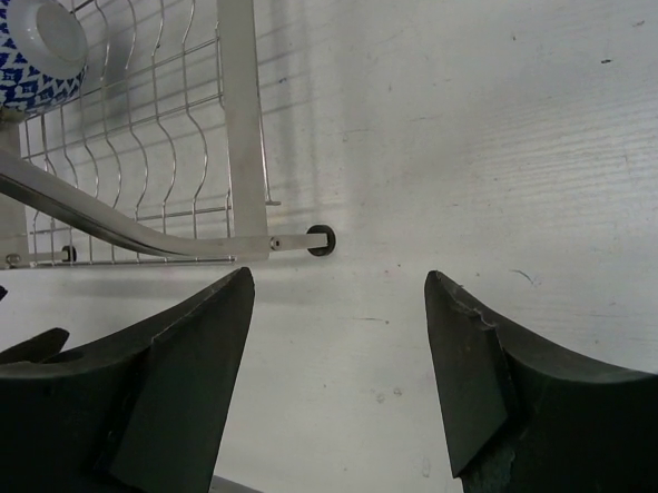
Input: What about the blue-and-white floral bowl at 42,41, within 20 cm of the jaw tips? (yes/no)
Output: no
Input: Project the fingertip-to-dish rack at 157,156 vector onto the approach axis: how long is it? No need to be exact. Tell me briefly.
Output: 25 cm more.
Input: Give the horizontal offset in the image from the fingertips to the dish rack at 157,156. No need to be exact. Tell me briefly.
Output: Looks like 19 cm left.
